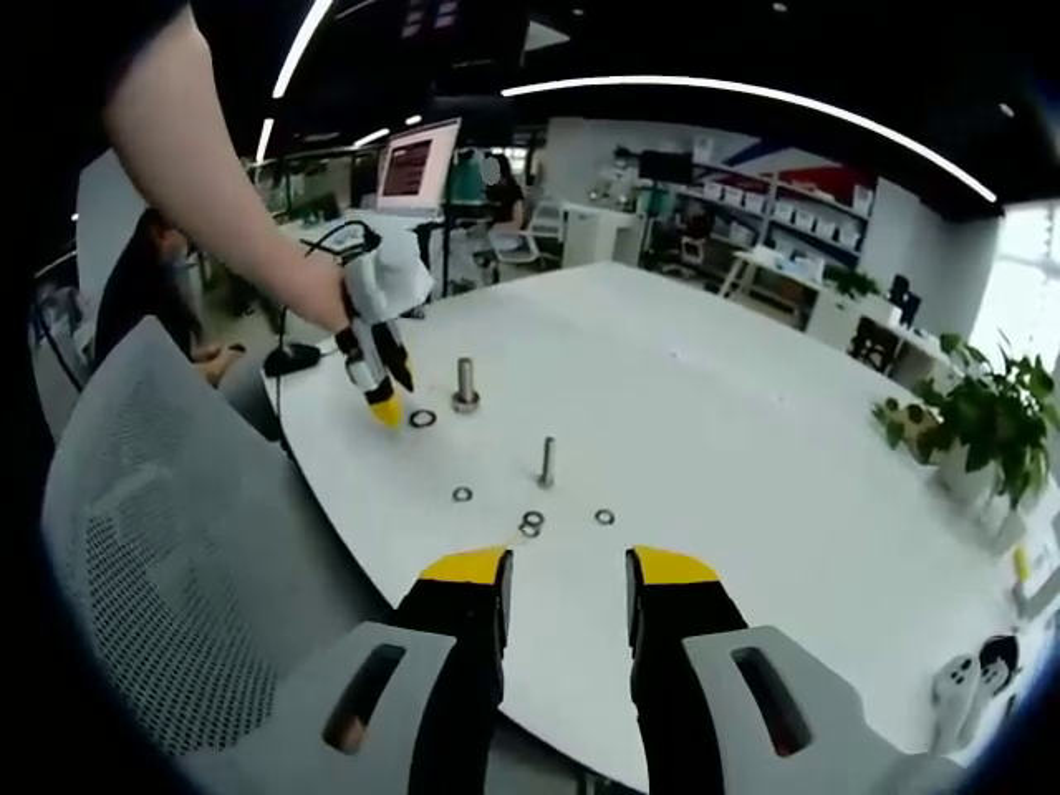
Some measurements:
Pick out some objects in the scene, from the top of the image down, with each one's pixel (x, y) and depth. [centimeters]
- black monitor: [655, 166], 328.1 cm
- white office chair: [509, 247], 244.0 cm
- white office chair: [693, 250], 416.6 cm
- metal bolt: [466, 398], 42.3 cm
- metal ring washer: [423, 418], 41.1 cm
- metal bolt: [547, 476], 34.0 cm
- metal ring washer: [532, 522], 30.7 cm

